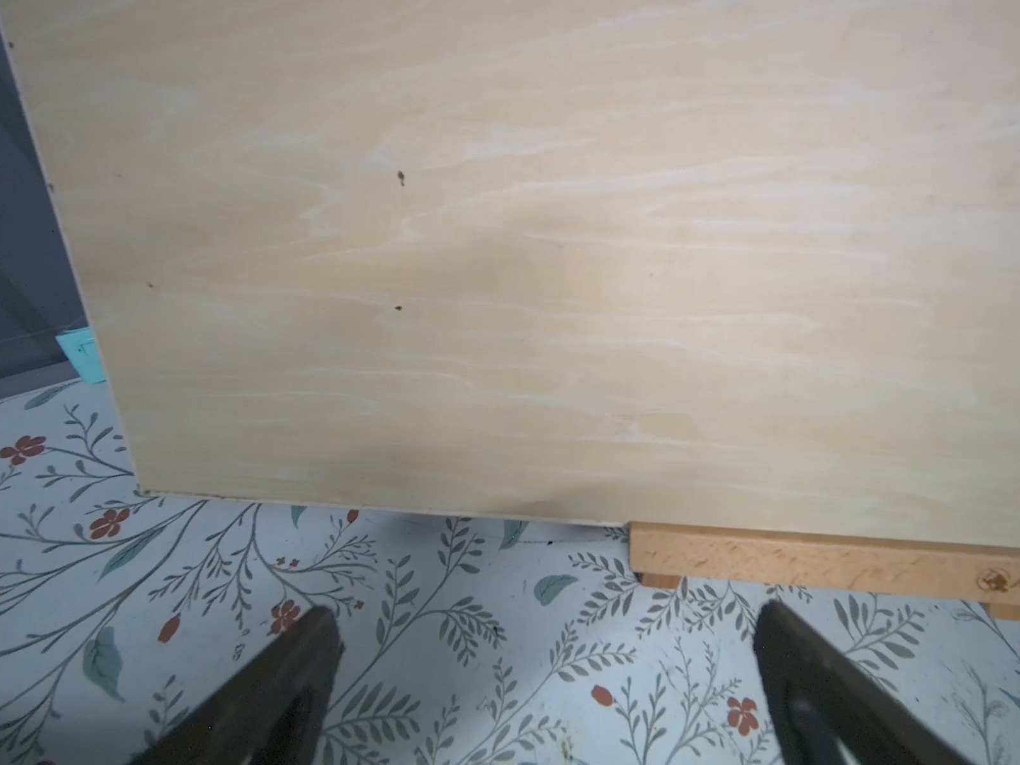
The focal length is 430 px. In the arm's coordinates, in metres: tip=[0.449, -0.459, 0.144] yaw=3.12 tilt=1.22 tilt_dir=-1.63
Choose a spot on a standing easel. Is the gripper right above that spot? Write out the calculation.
Standing easel: pixel (859, 569)
Going straight down, the gripper lands at: (513, 714)
Error right in the image ≈ 0.132 m
Error up in the image ≈ 0.037 m
Image right, in the arm's axes = (cos(yaw), sin(yaw)) = (cos(3.12), sin(3.12)) = (-1.000, 0.022)
Image up, in the arm's axes = (-sin(yaw), cos(yaw)) = (-0.022, -1.000)
Move = error right × image right + error up × image up = 0.132 × (-1.000, 0.022) + 0.037 × (-0.022, -1.000) = (-0.133, -0.034) m
Goal = tip + move = (0.449, -0.459) + (-0.133, -0.034) = (0.316, -0.493) m
Distance to move = √((-0.133)² + (-0.034)²) = 0.137 m
Lined up (within 0.02 m)? 0.137 ≥ 0.02, so no
